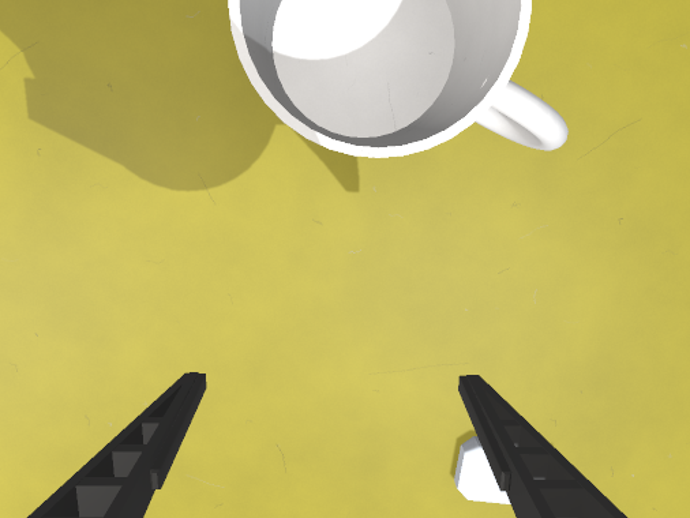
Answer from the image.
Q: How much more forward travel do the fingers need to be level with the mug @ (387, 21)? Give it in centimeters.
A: I'd say 10.8 centimeters.
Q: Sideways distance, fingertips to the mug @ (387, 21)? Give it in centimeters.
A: Roughly 2.3 centimeters to the right for the mug @ (387, 21).
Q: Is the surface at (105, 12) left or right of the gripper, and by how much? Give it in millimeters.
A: Roughly 97 millimeters to the left.
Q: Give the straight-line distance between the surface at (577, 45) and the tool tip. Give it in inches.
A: My estimate: 7.2 inches.
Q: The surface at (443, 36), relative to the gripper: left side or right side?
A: Right for the surface at (443, 36).
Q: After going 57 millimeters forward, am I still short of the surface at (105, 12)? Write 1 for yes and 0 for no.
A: 1
